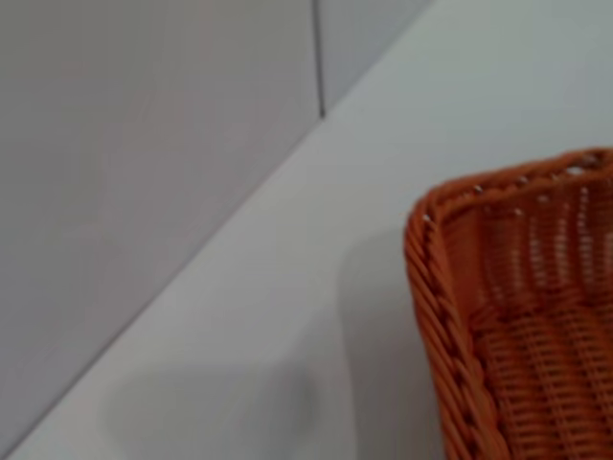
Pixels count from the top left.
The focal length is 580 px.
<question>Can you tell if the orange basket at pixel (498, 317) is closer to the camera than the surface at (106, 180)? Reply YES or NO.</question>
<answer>NO</answer>
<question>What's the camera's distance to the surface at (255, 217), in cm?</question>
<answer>roughly 38.4 cm</answer>
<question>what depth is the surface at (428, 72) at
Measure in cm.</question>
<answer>roughly 42.5 cm</answer>
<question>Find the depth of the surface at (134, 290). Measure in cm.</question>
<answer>roughly 34.5 cm</answer>
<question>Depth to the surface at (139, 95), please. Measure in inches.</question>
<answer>roughly 10.6 in</answer>
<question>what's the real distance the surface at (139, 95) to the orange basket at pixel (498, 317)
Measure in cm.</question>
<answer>roughly 22.3 cm</answer>
